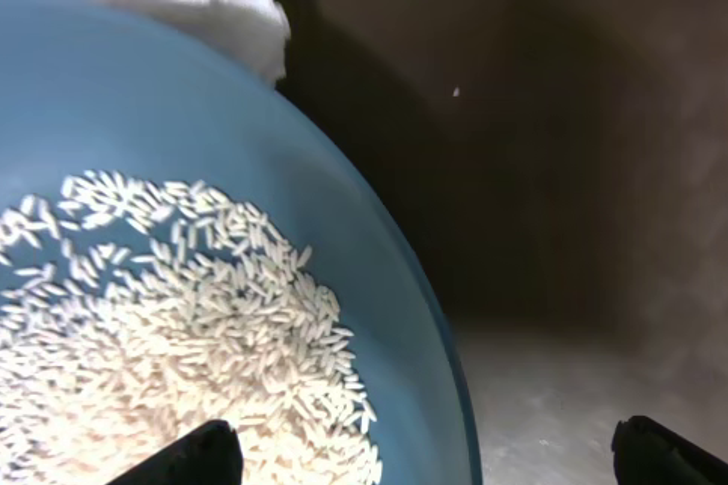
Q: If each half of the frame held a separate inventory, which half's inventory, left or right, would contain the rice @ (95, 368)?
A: Left
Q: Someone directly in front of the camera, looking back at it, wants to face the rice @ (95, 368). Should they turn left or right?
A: Right
